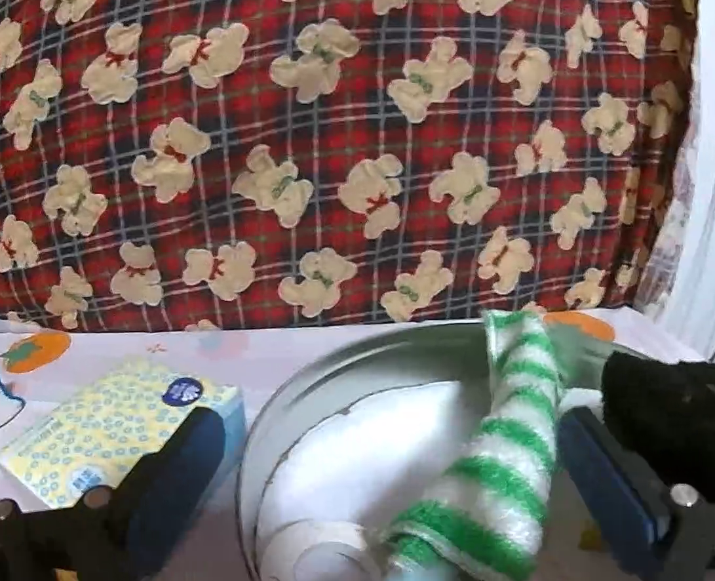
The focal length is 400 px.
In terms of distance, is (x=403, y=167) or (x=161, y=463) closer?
(x=161, y=463)

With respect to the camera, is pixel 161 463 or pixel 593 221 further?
pixel 593 221

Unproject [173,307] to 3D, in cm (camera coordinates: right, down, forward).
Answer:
(-19.1, 1.7, 38.4)

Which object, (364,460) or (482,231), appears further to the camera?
(482,231)

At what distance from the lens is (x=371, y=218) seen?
1.222ft

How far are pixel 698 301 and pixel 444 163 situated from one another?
53.5 cm

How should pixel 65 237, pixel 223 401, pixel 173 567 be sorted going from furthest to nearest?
pixel 65 237 → pixel 223 401 → pixel 173 567

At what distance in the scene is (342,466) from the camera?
0.215 m

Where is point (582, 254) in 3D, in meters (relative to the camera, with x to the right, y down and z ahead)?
(0.270, -0.045, 0.427)

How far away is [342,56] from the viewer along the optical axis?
29.9cm

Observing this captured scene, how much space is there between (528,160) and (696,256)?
38.1cm

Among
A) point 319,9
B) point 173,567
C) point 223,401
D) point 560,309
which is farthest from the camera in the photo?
point 560,309

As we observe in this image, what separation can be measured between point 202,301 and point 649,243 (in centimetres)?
53.3

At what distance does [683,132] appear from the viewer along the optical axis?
1.088 ft

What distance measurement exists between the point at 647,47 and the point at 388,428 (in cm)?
51.6

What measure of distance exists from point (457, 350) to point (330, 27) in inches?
10.97

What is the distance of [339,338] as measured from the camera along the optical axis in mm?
394

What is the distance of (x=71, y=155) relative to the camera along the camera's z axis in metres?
0.287

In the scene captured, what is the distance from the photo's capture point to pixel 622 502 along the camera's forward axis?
63 millimetres

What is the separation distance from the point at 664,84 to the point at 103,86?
1.983 feet

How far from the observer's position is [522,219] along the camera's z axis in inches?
15.90

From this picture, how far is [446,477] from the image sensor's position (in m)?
0.147

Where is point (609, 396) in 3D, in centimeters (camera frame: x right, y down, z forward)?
(11.7, 5.0, 15.6)
